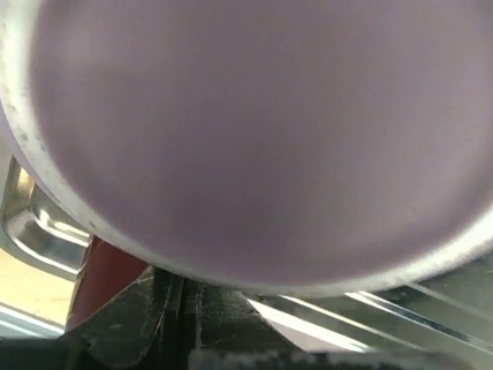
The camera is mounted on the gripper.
In this image, is the lavender ceramic mug @ [302, 68] less than 4 centimeters from the tips of the fingers? -> no
